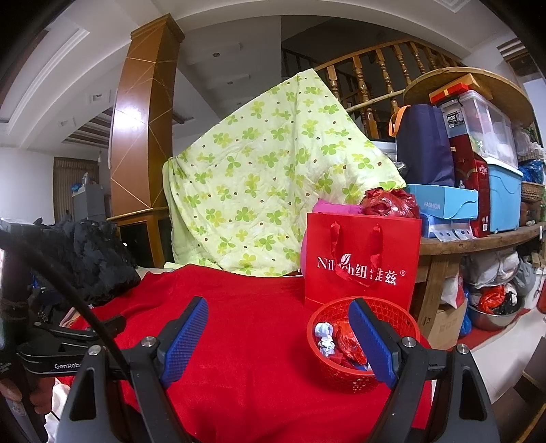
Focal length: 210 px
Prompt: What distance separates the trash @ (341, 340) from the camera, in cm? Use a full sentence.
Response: Relative to the camera, the trash @ (341, 340) sits at a depth of 37.1 cm.

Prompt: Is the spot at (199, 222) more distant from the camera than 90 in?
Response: no

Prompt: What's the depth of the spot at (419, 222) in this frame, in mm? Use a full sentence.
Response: The range from the camera to the spot at (419, 222) is 417 mm.

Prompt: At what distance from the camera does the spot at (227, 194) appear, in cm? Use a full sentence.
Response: The spot at (227, 194) sits 132.6 cm from the camera.

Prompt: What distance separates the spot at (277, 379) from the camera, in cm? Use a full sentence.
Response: The spot at (277, 379) is at a depth of 41.0 cm.

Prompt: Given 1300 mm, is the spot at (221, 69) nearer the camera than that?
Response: no

